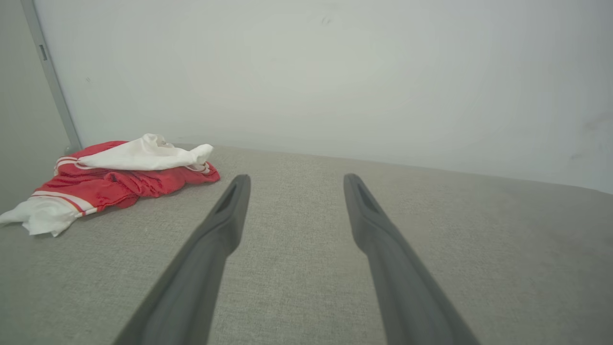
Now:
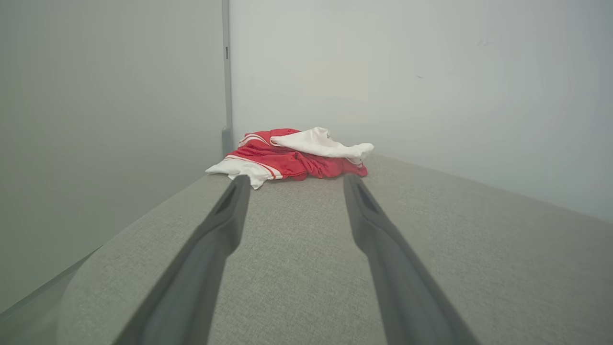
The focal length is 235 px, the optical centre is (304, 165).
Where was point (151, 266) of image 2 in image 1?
out of view
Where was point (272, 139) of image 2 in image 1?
[79, 161]
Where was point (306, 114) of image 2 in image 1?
[168, 115]
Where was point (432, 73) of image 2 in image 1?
[288, 55]
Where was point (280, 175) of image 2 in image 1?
[93, 208]
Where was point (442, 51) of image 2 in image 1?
[293, 32]
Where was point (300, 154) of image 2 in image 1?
[118, 174]
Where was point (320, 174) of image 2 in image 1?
[154, 193]
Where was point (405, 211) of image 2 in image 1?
[256, 215]
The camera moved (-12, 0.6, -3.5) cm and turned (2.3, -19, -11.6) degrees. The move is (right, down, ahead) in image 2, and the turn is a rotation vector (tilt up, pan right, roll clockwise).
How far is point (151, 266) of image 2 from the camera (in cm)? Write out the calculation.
Match in image 1: out of view, so can't triangulate
Depth ~ 24.8 cm
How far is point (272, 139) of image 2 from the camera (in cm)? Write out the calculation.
Match in image 1: (79, 161)
Lens distortion: too large to triangulate
Depth ~ 40.4 cm
